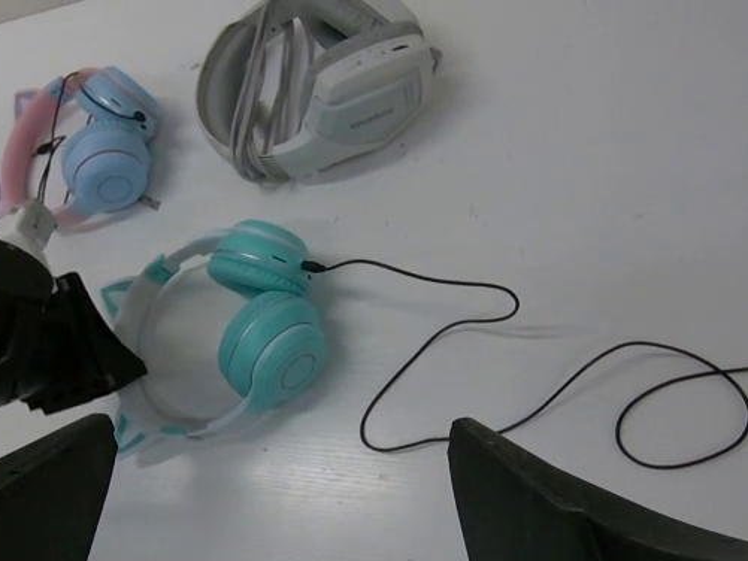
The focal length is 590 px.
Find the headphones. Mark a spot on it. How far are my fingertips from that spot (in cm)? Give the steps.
Where the fingertips would meet: pixel (278, 429), depth: about 14.9 cm
Headphones: pixel (106, 160), depth: about 54.0 cm
Ahead = object depth - fingertip depth = 54.0 - 14.9 = 39.1 cm
Right of the fingertips: about -17.4 cm
Down from the fingertips: about -19.8 cm
Distance = sqrt(ahead^2 + right^2 + down^2) = sqrt(39.1^2 + (-17.4)^2 + (-19.8)^2) = 47.2 cm
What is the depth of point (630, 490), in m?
0.384
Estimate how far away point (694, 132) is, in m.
0.438
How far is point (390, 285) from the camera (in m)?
0.483
